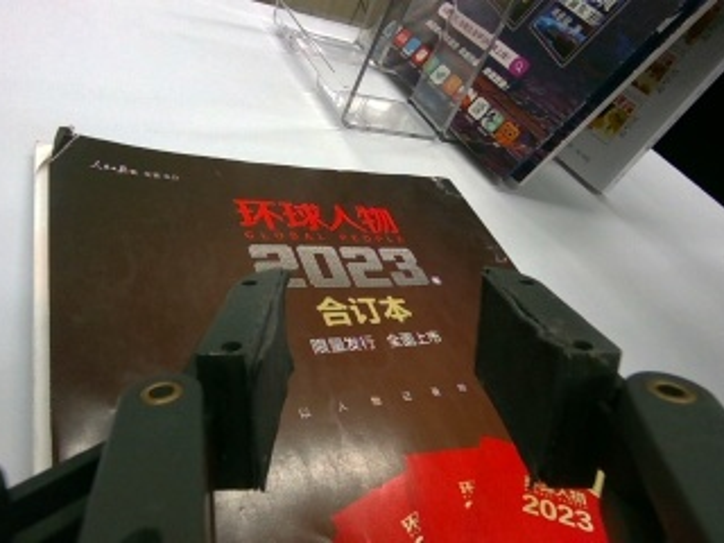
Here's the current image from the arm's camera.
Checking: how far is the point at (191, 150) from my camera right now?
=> 22.2 cm.
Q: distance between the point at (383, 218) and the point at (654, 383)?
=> 17.8 cm.
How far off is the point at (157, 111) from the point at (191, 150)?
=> 3.2 cm.
